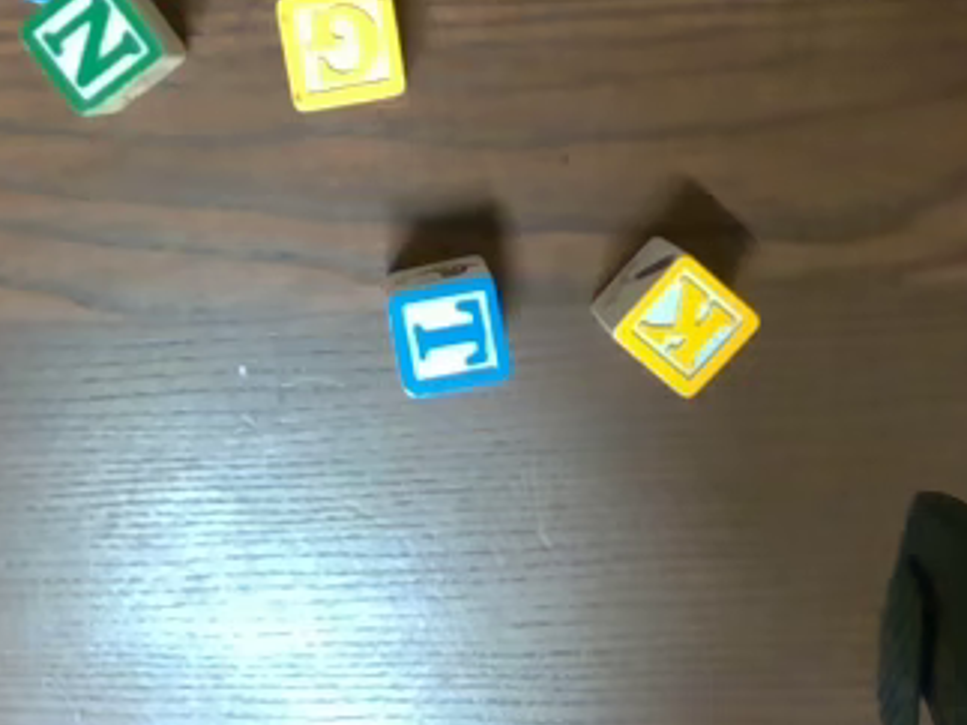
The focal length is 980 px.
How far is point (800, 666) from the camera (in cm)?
31.8
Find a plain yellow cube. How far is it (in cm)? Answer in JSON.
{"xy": [333, 19], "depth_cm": 25.4}
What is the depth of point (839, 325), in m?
0.30
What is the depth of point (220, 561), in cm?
31.5
